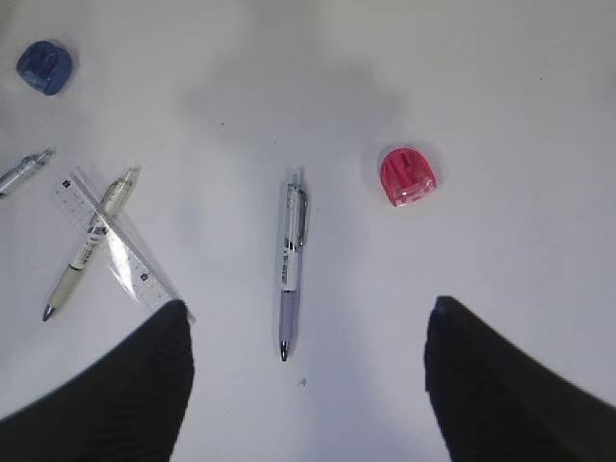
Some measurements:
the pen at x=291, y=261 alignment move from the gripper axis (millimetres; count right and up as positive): [-7, -115]
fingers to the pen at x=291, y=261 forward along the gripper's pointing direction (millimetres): 222
